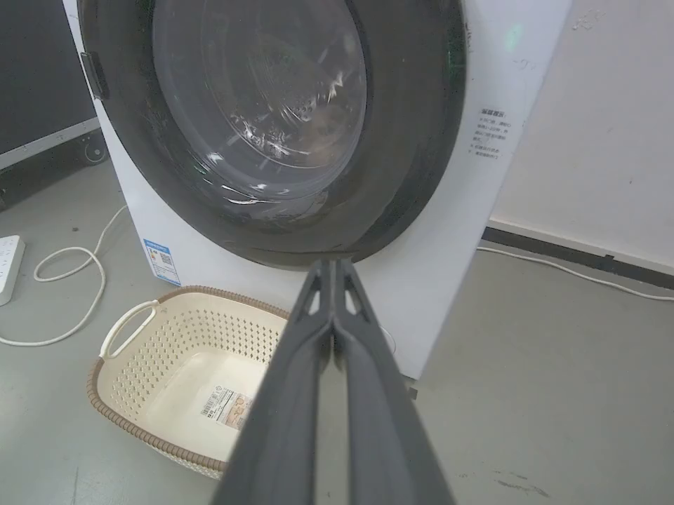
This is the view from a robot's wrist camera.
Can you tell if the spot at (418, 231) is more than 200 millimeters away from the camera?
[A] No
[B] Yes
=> [B] Yes
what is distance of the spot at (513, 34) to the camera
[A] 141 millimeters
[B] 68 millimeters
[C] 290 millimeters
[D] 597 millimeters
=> [C] 290 millimeters
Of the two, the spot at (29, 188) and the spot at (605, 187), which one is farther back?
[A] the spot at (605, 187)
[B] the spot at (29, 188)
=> [B] the spot at (29, 188)
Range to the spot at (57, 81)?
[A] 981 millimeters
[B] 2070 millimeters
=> [A] 981 millimeters
